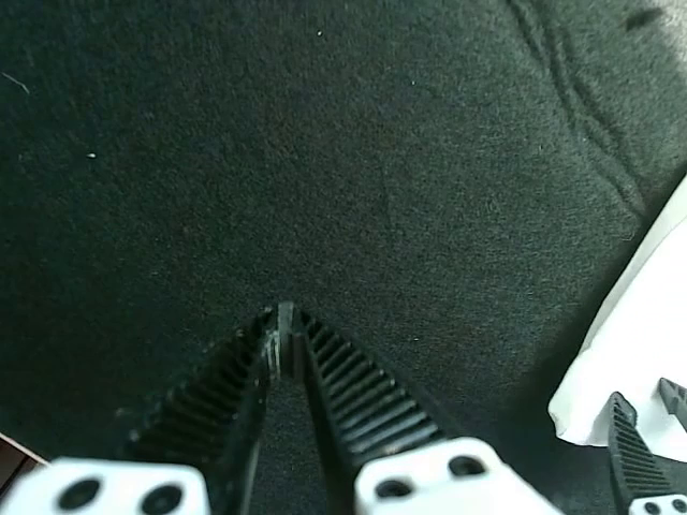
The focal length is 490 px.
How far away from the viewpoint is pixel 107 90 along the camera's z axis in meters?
0.190

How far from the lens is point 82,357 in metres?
0.225

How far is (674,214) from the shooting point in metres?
0.202

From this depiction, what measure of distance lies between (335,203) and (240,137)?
4.6 centimetres

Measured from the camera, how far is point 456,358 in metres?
0.223

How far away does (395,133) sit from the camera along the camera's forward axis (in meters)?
0.193

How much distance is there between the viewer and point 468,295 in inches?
8.42

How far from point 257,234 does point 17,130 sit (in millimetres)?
102

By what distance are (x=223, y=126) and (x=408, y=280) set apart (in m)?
0.100

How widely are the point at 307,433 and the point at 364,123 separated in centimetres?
14.7

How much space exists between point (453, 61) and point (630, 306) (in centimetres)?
13.2

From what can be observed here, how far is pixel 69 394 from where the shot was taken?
23.1 cm

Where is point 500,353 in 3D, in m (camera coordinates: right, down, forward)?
(0.077, 0.047, 0.222)

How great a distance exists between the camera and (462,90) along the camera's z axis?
188 millimetres

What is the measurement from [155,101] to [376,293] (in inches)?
4.70

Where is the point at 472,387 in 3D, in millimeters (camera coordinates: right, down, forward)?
(66, 65, 228)

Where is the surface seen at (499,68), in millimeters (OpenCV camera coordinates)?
(63, -68, 183)

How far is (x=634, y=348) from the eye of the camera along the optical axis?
0.729 feet
